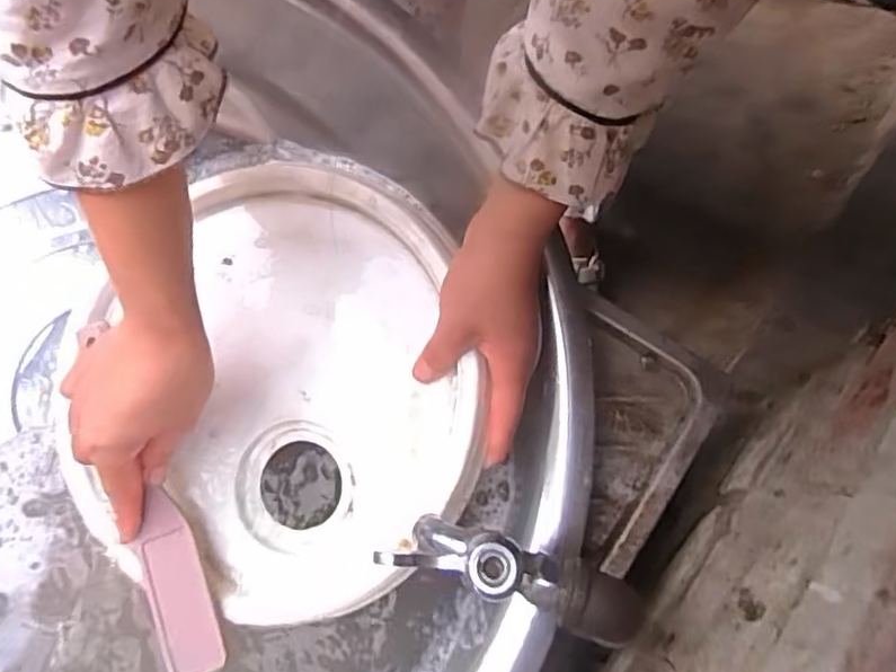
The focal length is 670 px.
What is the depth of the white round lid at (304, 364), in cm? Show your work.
Edge pixels: (316, 156), (316, 621)
Physical size ≈ 31.6 cm
Size in the image = 621 − 156 = 465 px
Distance = focal length × physical size ÷ size in the image = 670 × 31.6 ÷ 465 = 45.5 cm
